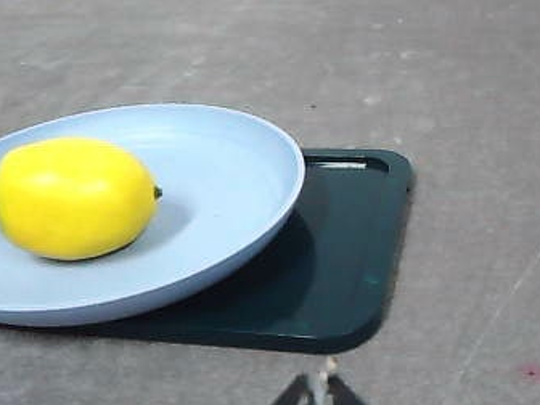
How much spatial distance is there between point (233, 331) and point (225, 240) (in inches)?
2.40

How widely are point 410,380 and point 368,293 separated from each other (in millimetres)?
48

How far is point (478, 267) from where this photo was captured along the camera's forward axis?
0.326 meters

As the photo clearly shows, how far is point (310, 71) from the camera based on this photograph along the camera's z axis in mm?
548

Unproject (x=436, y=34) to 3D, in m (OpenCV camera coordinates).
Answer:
(0.133, -0.134, 0.582)

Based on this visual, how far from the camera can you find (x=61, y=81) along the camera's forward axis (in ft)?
1.922

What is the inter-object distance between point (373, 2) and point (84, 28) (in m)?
0.266

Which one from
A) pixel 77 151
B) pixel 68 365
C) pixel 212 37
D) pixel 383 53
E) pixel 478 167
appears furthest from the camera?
pixel 212 37

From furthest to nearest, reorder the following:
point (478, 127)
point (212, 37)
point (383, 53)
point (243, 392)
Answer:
point (212, 37) → point (383, 53) → point (478, 127) → point (243, 392)

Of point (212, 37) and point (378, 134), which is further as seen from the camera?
point (212, 37)

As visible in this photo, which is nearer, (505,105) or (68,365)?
(68,365)

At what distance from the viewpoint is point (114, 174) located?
333 millimetres

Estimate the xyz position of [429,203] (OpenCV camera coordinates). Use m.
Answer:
(0.084, 0.000, 0.376)

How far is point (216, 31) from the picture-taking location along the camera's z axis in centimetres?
65.0

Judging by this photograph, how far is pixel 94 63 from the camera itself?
614 mm

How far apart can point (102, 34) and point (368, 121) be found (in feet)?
1.030

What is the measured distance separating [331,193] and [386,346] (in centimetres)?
11.7

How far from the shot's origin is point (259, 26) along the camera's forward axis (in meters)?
0.650

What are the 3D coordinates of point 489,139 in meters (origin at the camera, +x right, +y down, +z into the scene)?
(0.130, -0.038, 0.427)

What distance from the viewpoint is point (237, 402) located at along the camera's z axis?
278mm

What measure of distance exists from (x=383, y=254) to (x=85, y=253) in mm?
137

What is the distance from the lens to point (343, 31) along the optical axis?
0.613 m
